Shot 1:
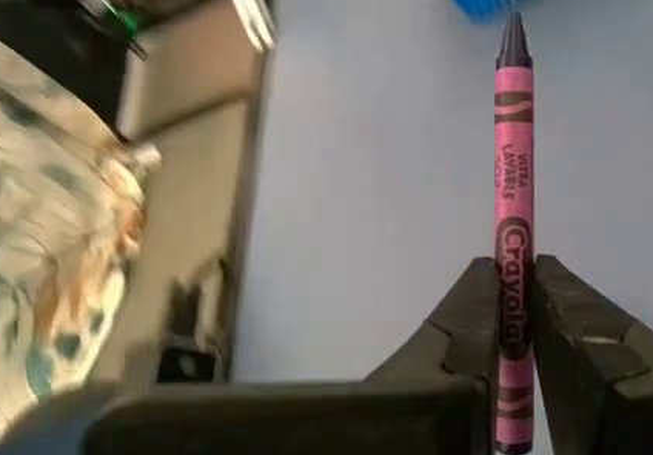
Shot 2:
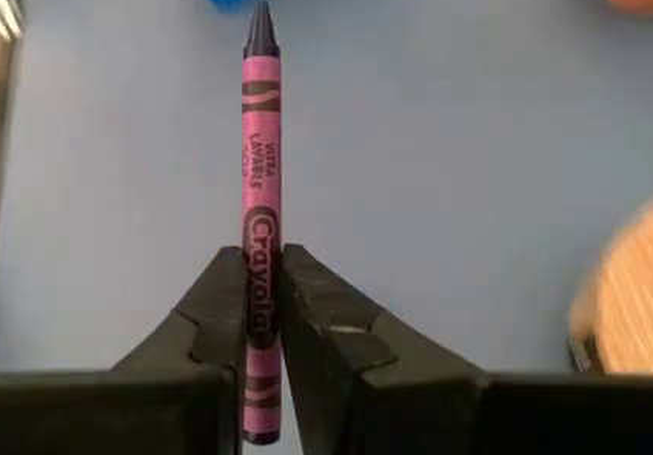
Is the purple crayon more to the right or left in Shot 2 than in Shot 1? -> left
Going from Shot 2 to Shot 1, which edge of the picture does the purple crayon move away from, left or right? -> left
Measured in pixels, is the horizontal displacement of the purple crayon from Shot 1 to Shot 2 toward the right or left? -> left
